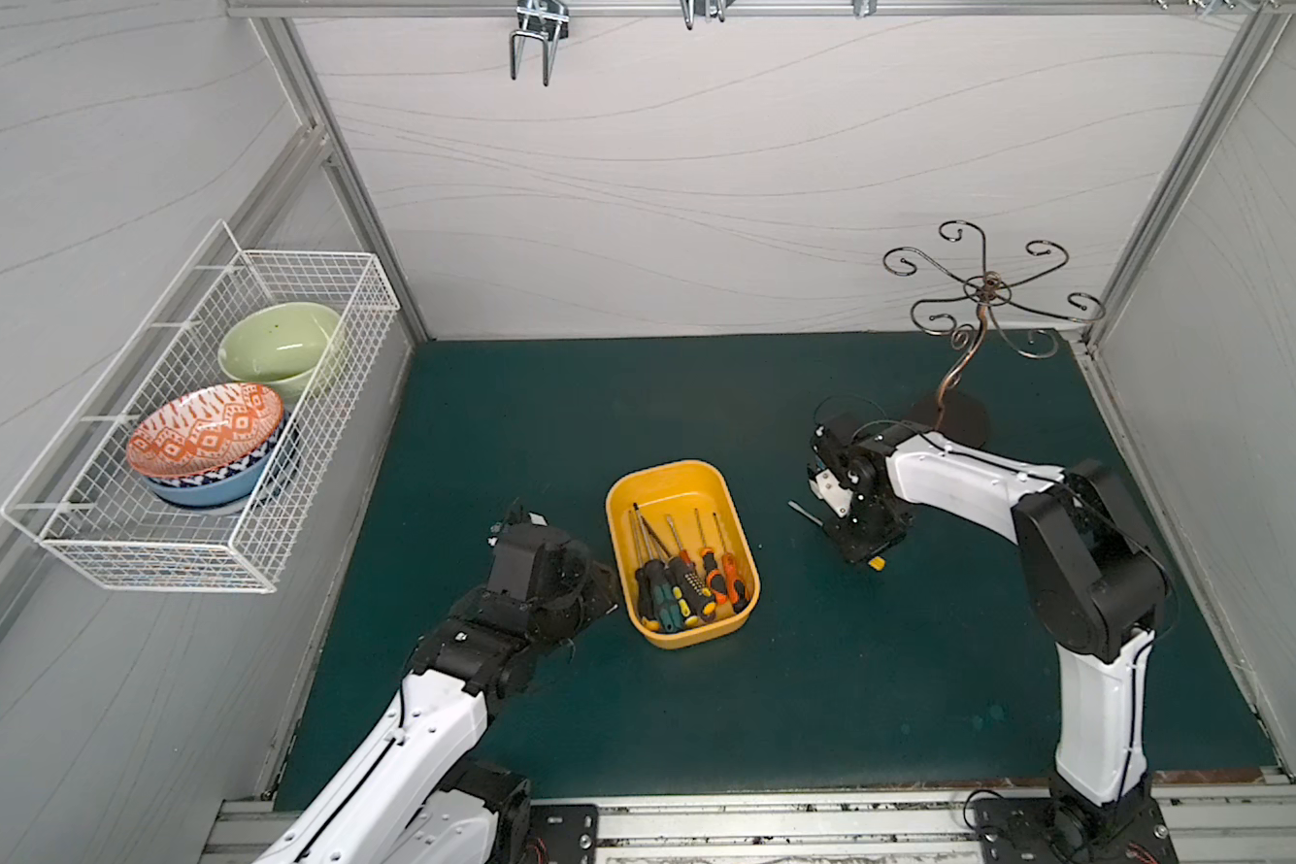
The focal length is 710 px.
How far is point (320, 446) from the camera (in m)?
0.675
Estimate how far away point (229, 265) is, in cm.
75.0
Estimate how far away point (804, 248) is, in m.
1.144
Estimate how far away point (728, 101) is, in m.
0.941
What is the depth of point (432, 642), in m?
0.581
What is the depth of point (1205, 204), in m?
1.007
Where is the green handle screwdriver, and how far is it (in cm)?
(657, 580), 90.9 cm
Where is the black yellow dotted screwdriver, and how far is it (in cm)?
(693, 587), 89.0 cm
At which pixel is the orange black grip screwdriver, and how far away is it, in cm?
(735, 591), 90.6 cm
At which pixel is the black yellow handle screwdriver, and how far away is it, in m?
(647, 572), 0.920 m
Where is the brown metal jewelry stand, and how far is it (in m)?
(954, 320), 0.789 m
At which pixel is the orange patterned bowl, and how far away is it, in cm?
(210, 430), 65.1 cm
